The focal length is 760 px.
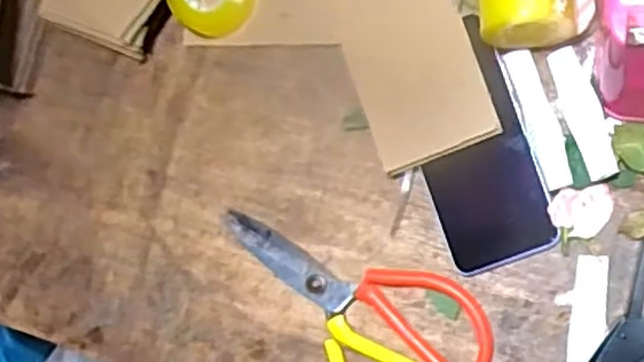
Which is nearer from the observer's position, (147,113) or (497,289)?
(497,289)

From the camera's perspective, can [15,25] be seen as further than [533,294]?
Yes

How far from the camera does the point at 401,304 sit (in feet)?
1.67

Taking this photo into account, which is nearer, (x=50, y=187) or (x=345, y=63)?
(x=345, y=63)

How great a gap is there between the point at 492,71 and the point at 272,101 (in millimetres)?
155

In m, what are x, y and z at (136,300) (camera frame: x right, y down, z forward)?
(-0.125, 0.087, 0.575)

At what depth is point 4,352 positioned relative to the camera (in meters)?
1.27

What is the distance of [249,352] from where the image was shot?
1.774 ft

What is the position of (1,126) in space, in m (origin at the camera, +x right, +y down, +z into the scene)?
(-0.214, -0.033, 0.606)

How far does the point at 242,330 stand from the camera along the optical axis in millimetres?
546

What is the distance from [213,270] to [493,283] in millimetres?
196

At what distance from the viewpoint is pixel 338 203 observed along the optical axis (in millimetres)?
534

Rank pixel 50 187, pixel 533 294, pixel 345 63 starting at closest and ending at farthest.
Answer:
1. pixel 533 294
2. pixel 345 63
3. pixel 50 187

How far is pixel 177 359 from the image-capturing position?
1.831 ft

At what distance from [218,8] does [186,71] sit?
0.05m

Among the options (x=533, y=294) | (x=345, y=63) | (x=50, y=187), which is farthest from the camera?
(x=50, y=187)

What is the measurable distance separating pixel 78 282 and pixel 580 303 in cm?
34.9

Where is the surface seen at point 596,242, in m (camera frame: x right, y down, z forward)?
(0.177, 0.038, 0.471)

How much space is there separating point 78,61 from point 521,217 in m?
0.33

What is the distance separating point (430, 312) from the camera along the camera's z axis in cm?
50.4

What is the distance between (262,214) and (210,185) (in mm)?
43

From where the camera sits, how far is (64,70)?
599mm

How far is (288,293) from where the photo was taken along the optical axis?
0.54 m
